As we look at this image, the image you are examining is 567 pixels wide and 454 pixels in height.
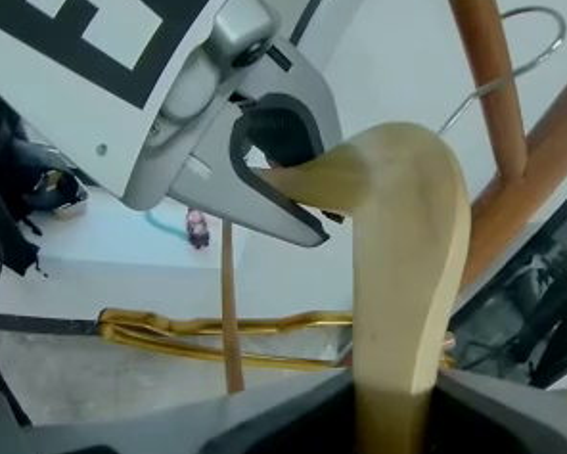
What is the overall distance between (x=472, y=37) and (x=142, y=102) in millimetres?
112

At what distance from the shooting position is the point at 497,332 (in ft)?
2.385

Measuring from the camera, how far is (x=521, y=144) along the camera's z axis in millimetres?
100

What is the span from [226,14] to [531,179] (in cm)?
14.9

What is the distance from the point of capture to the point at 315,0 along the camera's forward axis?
62.9 cm

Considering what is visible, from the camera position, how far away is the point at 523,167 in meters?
0.106

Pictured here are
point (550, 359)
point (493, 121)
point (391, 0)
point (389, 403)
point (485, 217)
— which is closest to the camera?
point (389, 403)

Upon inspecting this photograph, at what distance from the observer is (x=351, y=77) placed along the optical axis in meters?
0.569

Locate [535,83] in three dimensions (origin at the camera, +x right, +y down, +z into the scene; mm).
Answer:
(771, -494, 636)

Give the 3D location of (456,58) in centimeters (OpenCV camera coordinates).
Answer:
(39.2, -42.8, 56.0)

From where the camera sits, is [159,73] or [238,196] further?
[238,196]

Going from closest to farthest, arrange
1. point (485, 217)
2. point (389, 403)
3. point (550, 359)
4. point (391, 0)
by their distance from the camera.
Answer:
1. point (389, 403)
2. point (485, 217)
3. point (391, 0)
4. point (550, 359)

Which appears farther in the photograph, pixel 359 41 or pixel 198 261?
pixel 198 261

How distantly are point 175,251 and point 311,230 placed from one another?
76.1 cm

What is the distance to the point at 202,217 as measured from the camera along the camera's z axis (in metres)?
0.918

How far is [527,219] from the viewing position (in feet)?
0.382

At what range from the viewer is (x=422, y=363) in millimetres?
76

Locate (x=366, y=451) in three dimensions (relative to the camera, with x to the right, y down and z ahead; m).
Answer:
(0.022, 0.075, 0.079)

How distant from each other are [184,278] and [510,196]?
0.851 metres

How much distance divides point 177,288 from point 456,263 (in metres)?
0.849

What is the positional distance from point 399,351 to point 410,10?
0.662 metres

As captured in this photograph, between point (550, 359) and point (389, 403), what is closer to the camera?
point (389, 403)

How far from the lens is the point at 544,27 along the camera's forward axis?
1.662ft
